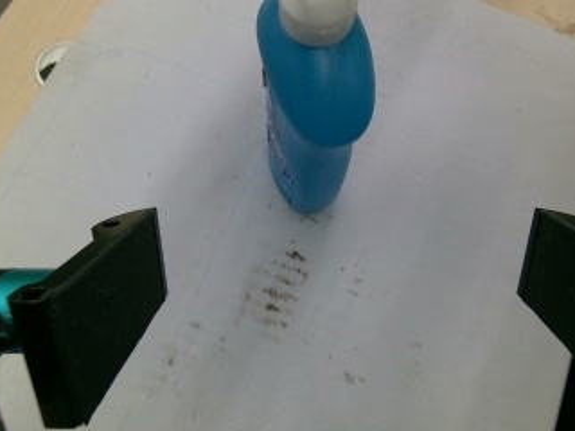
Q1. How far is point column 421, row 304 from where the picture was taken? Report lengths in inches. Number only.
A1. 12.3

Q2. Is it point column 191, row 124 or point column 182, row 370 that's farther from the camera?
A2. point column 191, row 124

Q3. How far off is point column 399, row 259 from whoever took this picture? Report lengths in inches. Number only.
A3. 12.6

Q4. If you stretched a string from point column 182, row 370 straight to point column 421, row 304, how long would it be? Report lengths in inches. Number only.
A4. 7.7

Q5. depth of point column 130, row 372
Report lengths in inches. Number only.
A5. 11.8

